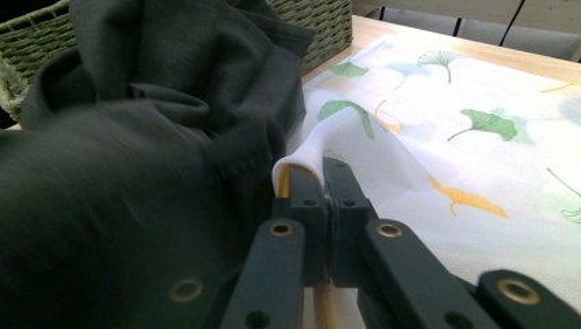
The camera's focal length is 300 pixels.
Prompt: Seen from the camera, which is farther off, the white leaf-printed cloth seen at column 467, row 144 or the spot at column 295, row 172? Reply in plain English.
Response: Probably the white leaf-printed cloth seen at column 467, row 144.

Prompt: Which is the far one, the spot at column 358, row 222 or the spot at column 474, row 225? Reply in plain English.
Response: The spot at column 474, row 225 is farther.

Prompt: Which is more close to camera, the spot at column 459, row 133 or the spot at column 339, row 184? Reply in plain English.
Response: Going with the spot at column 339, row 184.

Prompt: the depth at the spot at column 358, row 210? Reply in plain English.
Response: About 7.8 centimeters.

